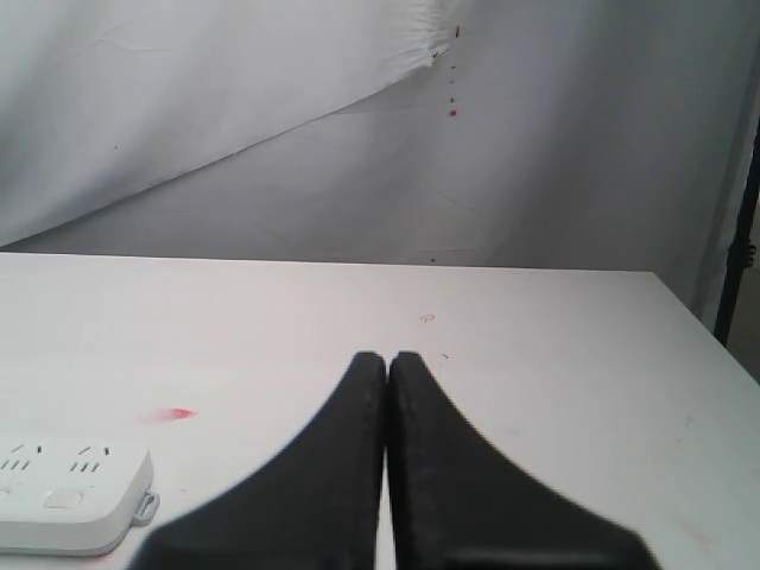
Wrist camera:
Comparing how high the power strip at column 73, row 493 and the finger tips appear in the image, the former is lower.
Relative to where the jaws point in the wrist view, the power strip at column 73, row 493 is 17.0 centimetres down.
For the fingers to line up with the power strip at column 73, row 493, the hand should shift 17.5 centimetres left.
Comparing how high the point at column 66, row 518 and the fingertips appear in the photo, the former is lower.
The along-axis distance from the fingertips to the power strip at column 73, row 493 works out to 17.1 centimetres.
